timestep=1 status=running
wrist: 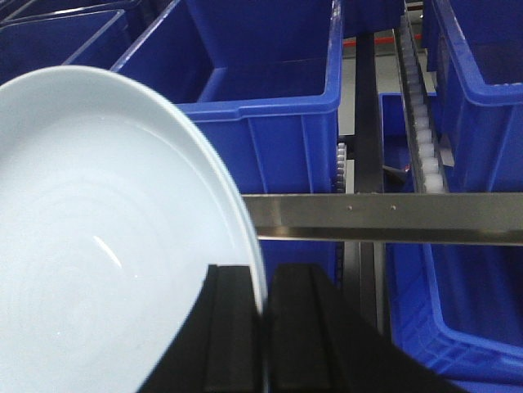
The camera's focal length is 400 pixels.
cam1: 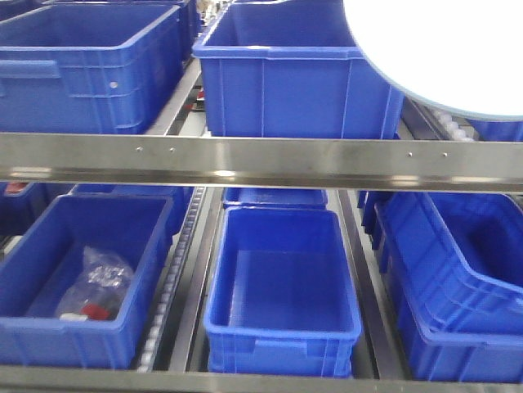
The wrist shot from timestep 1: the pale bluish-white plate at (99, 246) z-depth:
16.6 centimeters
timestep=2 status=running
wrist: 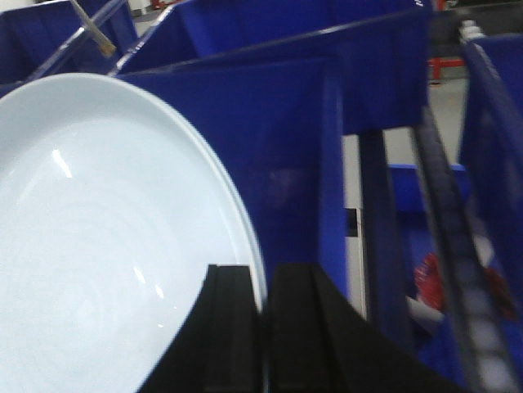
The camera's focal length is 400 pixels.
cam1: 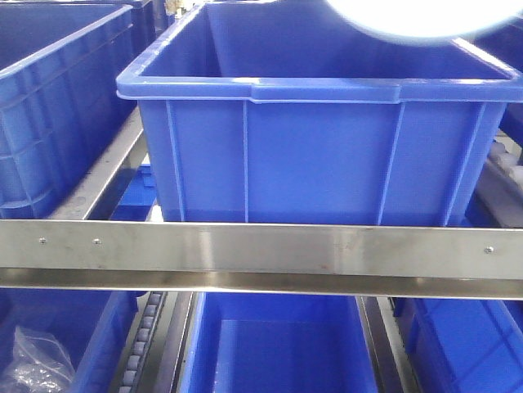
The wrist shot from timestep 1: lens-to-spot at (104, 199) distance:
16.7 centimeters
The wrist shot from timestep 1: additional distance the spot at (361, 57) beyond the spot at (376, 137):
21.4 centimeters
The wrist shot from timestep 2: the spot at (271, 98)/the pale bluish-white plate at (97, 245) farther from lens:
The spot at (271, 98)
